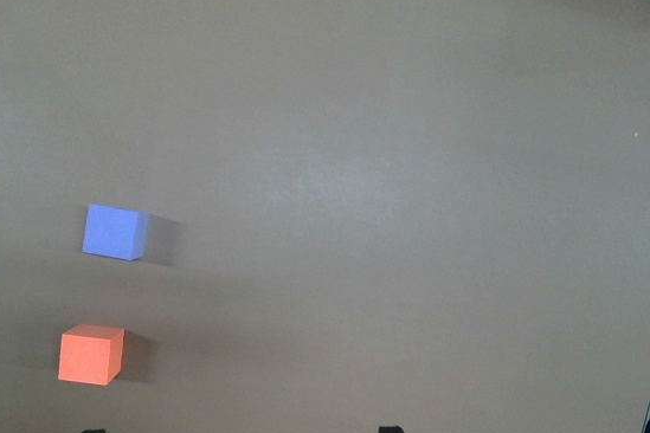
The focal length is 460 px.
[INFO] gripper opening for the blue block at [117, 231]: 7 centimeters
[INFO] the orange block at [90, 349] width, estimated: 7 centimeters
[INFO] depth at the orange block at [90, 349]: 57 centimeters
